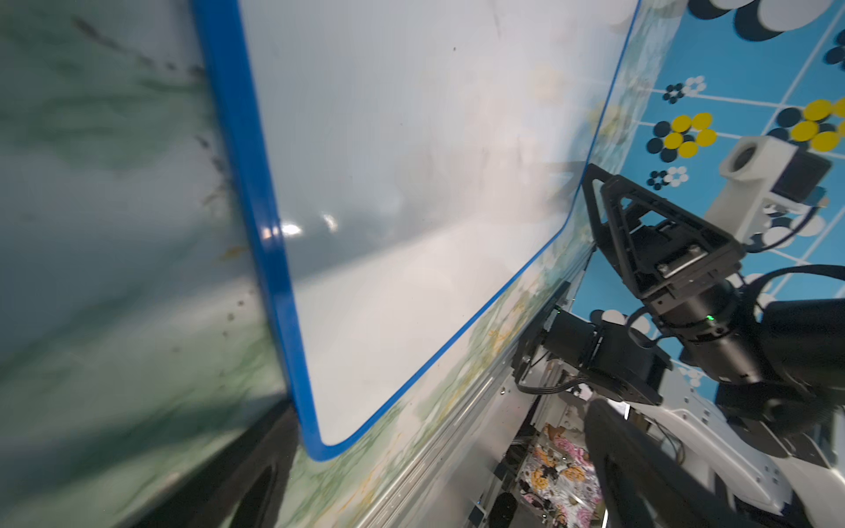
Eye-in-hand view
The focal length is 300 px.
(1) Could you work out how far sideways the hand has to go to line up with the whiteboard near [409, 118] in m?
Solution: 0.008 to the left
(2) After going 0.02m forward, am I still short of the whiteboard?
Solution: Yes
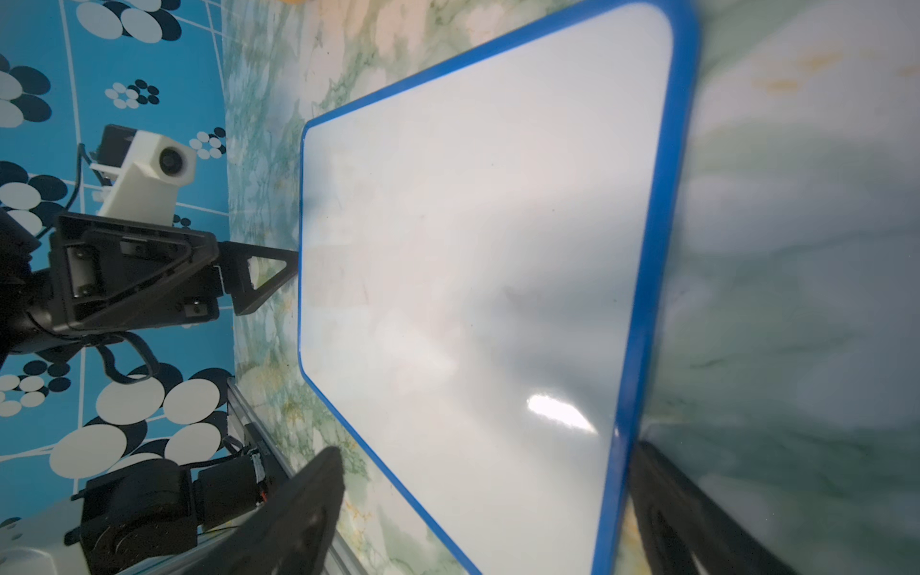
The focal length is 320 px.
(3) Could you work out how far sideways the hand has to go to line up with the whiteboard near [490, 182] in m?
Solution: 0.005 to the right
(4) After going 0.1m forward, am I still short of the whiteboard?
Solution: No
